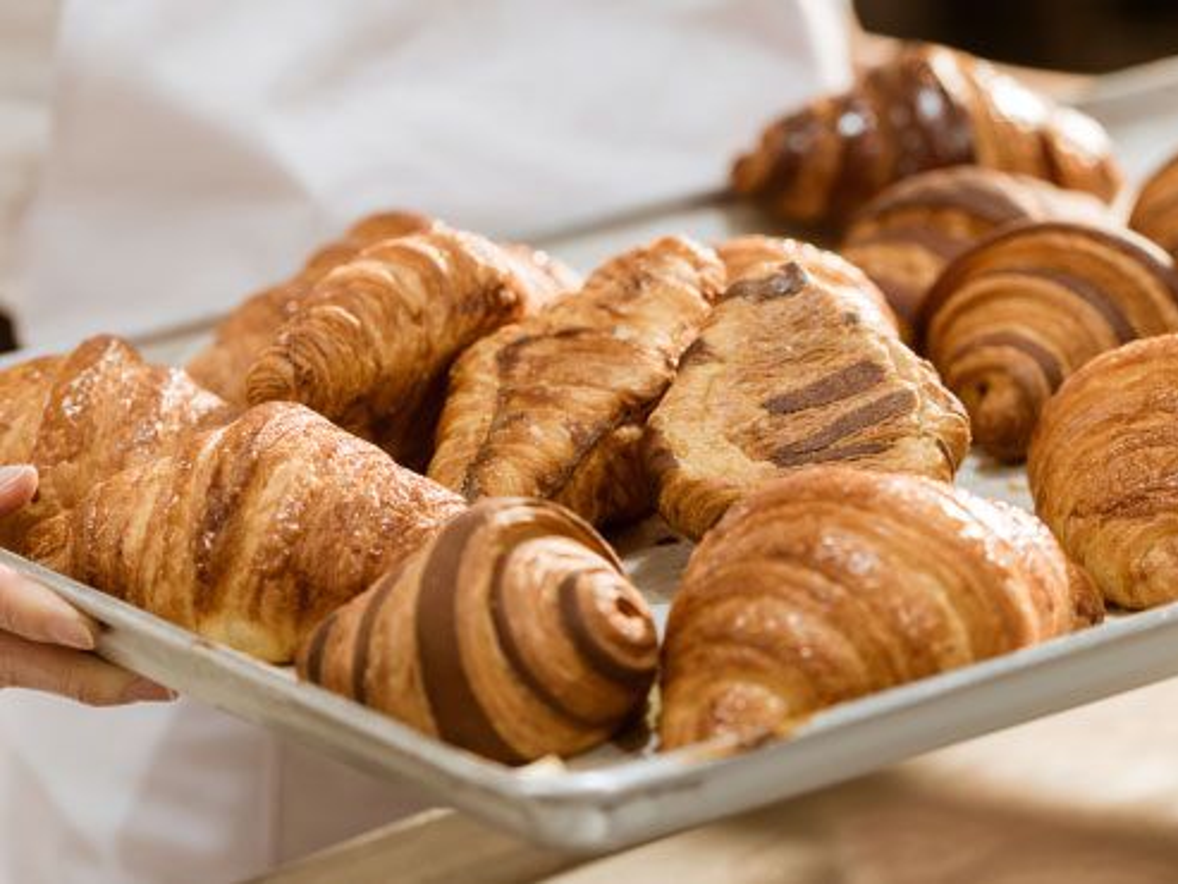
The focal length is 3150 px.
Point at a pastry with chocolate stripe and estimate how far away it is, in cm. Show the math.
Position in the image: (918, 139)
Edges: (737, 163), (1090, 120)
Apparent span = √((1090 − 737)² + (163 − 120)²) = 356 px
Physical span ≈ 14.4 cm
Distance = focal length × physical span ÷ apparent span = 3150 × 14.4 ÷ 356 = 127.4 cm
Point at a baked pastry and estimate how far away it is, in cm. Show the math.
Position in the image: (851, 600)
Edges: (665, 648), (1057, 548)
Apparent span = √((1057 − 665)² + (648 − 548)²) = 405 px
Physical span ≈ 10.4 cm
Distance = focal length × physical span ÷ apparent span = 3150 × 10.4 ÷ 405 = 80.9 cm
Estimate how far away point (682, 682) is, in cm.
80.7
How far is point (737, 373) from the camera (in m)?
0.930
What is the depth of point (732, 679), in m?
0.798
